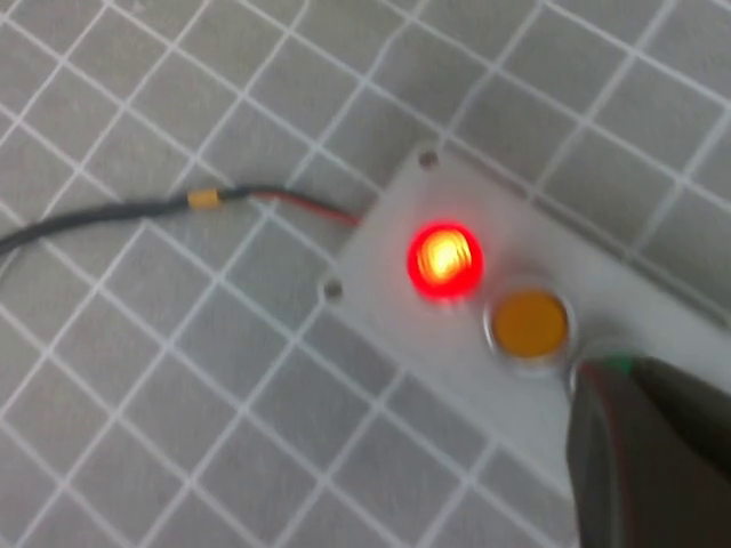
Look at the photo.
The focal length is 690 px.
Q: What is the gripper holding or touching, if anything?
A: Possibly the green round part; contact isn't clear
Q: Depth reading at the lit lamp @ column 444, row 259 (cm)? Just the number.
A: 23.3
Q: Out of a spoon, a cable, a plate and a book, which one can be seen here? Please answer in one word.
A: Cable
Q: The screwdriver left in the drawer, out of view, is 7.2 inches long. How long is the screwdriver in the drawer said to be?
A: 7.2 inches
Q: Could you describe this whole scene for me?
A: A pale panel with a glowing red light and round coloured parts, one orange and one green, lies on a grey surface crossed by white grid lines. A dark cable with a yellowish band runs to it from the left, ending in a thin red wire. A dark, blurry shape covers part of the panel at the lower right.
